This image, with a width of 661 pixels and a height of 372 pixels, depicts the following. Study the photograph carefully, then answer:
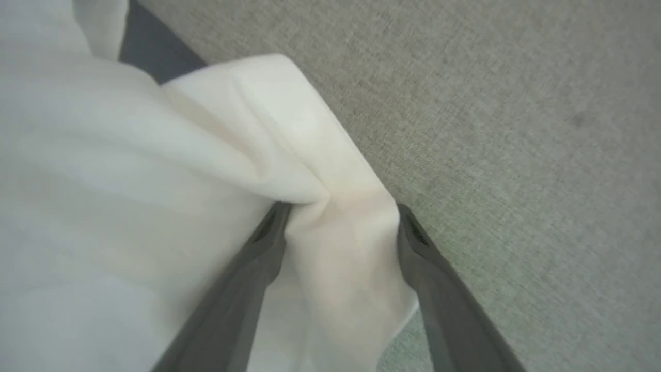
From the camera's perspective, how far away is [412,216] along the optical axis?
3.76 inches

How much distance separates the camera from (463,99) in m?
0.10

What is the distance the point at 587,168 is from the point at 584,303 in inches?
2.52

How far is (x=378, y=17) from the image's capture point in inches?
3.62

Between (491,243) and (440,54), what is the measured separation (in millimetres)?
79

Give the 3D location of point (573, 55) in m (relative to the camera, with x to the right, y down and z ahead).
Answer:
(0.104, -0.055, 0.103)

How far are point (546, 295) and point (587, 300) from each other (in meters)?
0.03

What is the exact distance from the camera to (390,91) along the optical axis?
0.310 feet

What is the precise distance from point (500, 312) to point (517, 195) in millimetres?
52

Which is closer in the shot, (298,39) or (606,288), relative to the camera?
(298,39)

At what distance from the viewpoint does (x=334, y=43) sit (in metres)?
0.09

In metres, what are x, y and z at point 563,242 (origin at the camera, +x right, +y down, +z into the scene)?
(0.104, 0.026, 0.108)

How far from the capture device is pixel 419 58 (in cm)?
9.5

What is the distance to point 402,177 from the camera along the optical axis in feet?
0.32

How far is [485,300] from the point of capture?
106mm

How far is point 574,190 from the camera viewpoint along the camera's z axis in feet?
0.35

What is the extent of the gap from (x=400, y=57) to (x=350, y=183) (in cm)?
5.0

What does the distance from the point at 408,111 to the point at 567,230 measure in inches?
3.57

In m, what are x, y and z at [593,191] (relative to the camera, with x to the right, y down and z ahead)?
(0.118, 0.004, 0.108)
